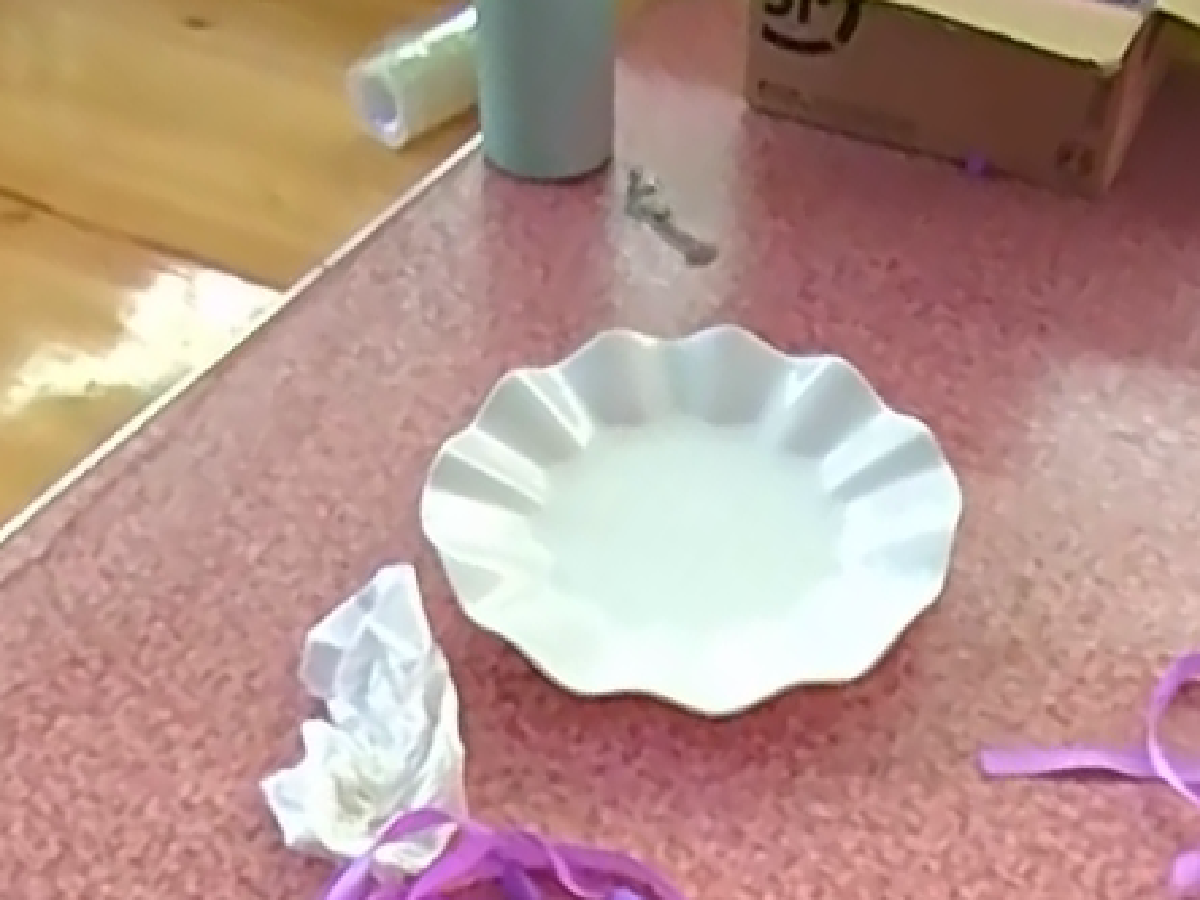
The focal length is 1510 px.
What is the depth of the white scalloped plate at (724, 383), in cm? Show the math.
Endpoints: (418, 507), (963, 507)
Real size ≈ 20.3 cm
Size in the image = 963 − 418 = 545 px
Depth = focal length × real size ÷ size in the image = 1510 × 20.3 ÷ 545 = 56.2 cm
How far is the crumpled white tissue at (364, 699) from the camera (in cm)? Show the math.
Endpoints: (402, 563), (404, 874)
Real size ≈ 10.0 cm
Size in the image = √((404 − 402)² + (874 − 563)²) = 311 px
Depth = focal length × real size ÷ size in the image = 1510 × 10.0 ÷ 311 = 48.6 cm
